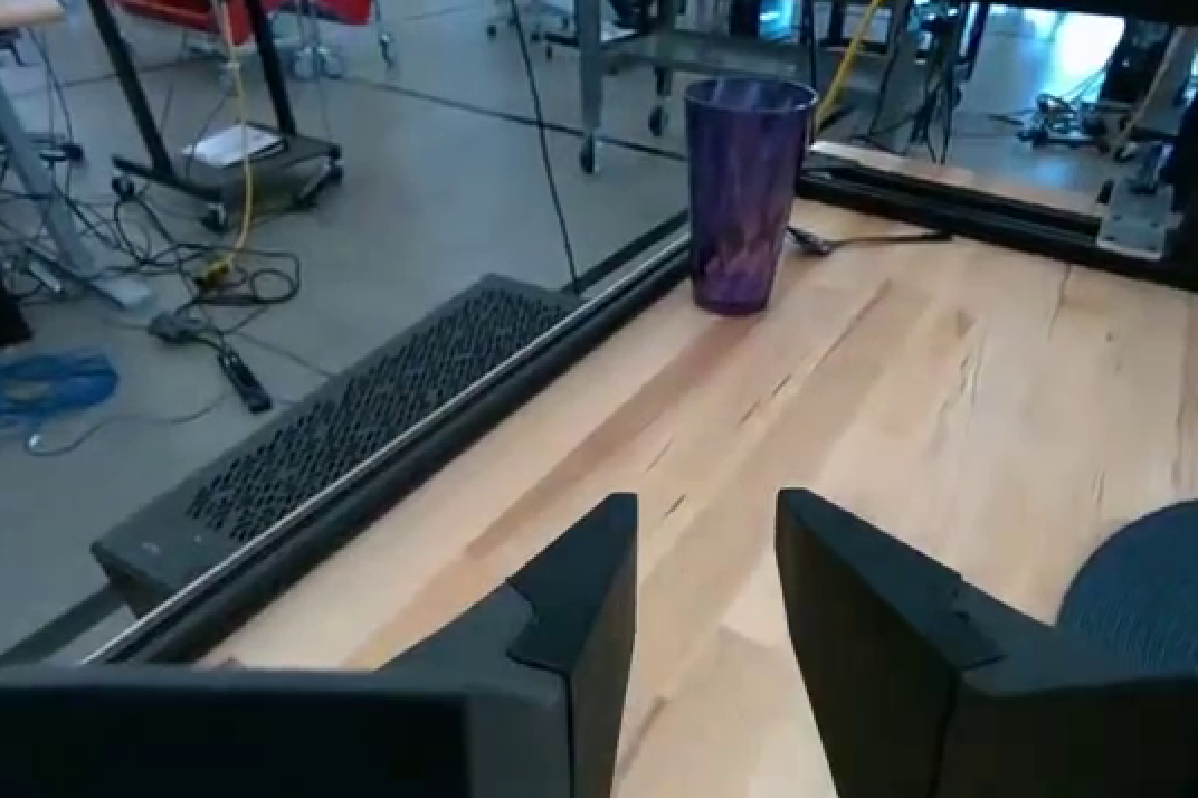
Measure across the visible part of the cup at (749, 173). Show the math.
Real size ≈ 17.3 cm
Edge pixels: (749, 74), (749, 314)
Size in the image = 314 - 74 = 240 px
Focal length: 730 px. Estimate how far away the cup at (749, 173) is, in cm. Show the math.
Distance from the camera = focal length * real size / size in the image = 730 * 17.3 / 240 = 52.6 cm
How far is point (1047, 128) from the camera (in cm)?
346.0
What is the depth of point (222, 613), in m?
0.331
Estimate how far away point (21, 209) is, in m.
2.251
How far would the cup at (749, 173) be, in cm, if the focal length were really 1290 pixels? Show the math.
Distance from the camera = focal length * real size / size in the image = 1290 * 17.3 / 240 = 93.0 cm
